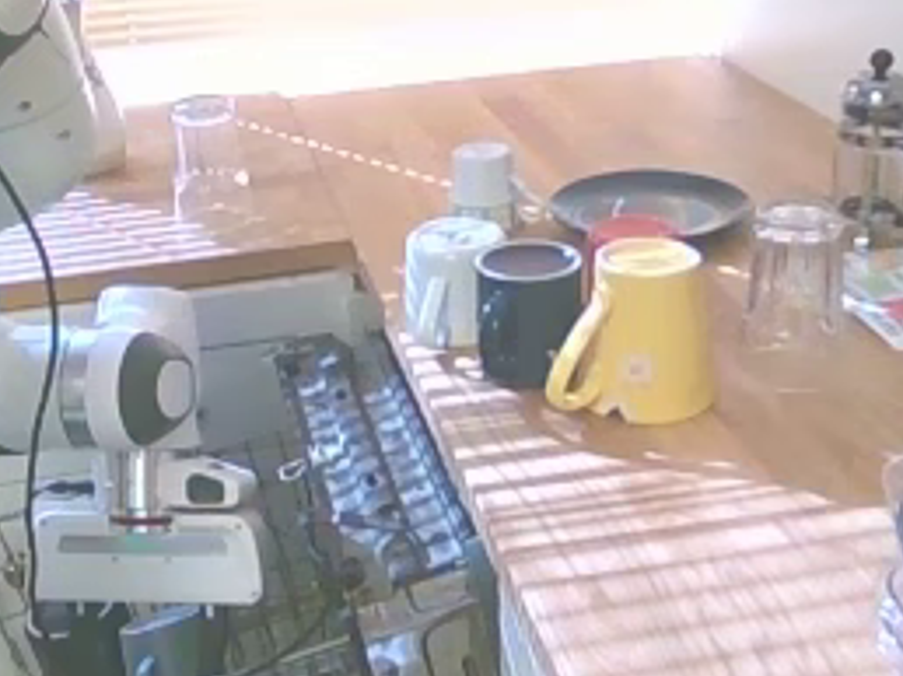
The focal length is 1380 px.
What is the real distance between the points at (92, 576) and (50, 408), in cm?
18.3
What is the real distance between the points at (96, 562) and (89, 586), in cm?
2.1
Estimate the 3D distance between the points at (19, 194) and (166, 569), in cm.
36.7
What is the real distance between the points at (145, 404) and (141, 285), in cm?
12.8
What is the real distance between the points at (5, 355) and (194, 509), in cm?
19.6
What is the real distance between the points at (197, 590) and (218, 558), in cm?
3.1
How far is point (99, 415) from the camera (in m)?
0.997
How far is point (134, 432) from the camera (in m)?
1.008
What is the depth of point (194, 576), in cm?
109.9
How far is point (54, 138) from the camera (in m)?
0.860
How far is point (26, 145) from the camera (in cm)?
85.3
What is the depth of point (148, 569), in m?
1.105
